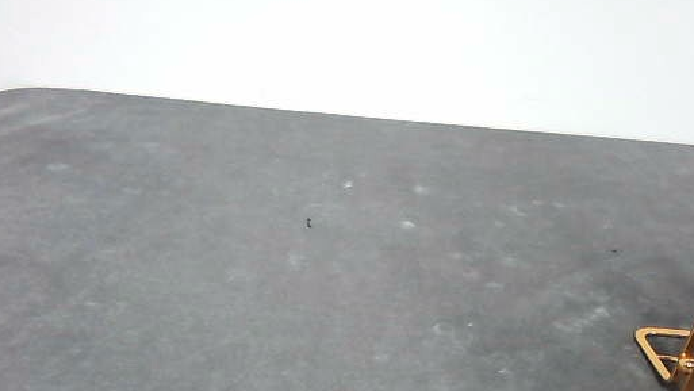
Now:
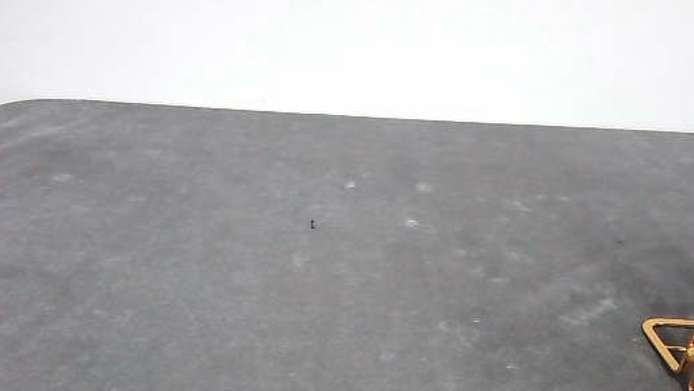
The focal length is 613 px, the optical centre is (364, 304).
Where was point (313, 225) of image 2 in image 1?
[309, 223]
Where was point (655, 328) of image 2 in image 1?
[647, 337]
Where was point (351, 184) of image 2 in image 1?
[348, 184]
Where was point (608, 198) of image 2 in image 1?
[603, 206]
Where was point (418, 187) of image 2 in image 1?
[416, 189]
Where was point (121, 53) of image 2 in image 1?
[120, 44]
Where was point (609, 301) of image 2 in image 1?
[602, 309]
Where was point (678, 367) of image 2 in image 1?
[669, 377]
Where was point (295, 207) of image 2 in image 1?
[292, 205]
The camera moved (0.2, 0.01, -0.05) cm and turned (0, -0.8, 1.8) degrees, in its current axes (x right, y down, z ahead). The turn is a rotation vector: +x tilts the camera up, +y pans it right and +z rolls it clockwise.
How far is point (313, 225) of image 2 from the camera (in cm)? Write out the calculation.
In image 1: (309, 223)
Lens distortion: small
Corrected for the turn = (309, 223) rotated by (0, 0.8, -1.8) degrees = (315, 225)
Parallax in x = 315 - 313 = 2 px, too small to triangulate
Depth by eye ~ 46.7 cm
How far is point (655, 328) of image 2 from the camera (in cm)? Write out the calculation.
In image 1: (647, 337)
Lens distortion: small
Corrected for the turn = (647, 337) rotated by (0, 0.8, -1.8) degrees = (658, 328)
Parallax in x = 658 - 655 = 3 px, too small to triangulate
Depth by eye ~ 37.6 cm
